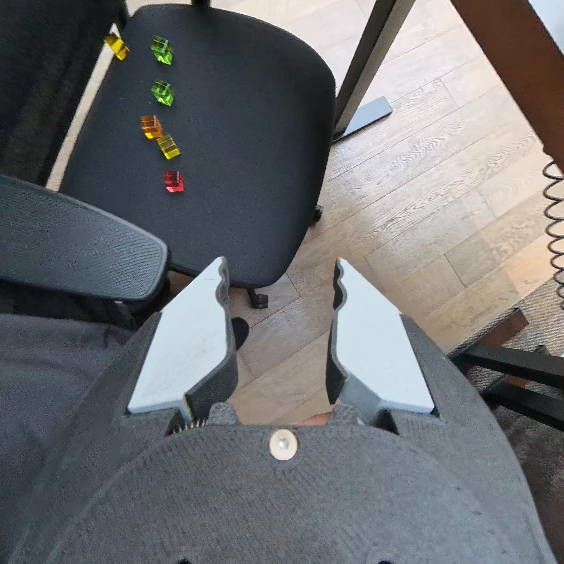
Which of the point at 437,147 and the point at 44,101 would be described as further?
the point at 437,147

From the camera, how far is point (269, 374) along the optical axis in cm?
86.4

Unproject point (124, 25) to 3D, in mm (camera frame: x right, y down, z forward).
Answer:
(-326, -528, 488)

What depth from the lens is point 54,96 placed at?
0.378 metres

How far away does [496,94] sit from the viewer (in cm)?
107.3

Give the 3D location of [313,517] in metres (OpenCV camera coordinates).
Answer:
(0.005, 0.040, 0.041)

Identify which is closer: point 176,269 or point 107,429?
point 107,429

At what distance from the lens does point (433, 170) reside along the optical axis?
1007 millimetres

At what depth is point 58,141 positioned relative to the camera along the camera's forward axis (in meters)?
0.406

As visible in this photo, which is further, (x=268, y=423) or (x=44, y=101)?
(x=268, y=423)

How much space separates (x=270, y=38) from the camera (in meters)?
0.461

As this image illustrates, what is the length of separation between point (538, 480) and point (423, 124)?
1527 millimetres

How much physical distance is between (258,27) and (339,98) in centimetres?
41.9

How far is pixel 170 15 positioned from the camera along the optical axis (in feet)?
1.497

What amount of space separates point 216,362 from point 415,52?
155.5cm

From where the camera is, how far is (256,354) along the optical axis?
34.12 inches

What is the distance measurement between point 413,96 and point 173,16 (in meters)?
1.013

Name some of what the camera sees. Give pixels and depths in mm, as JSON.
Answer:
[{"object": "black chair seat", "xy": [244, 122], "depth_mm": 455}, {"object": "wood floor", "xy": [427, 198], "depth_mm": 992}]
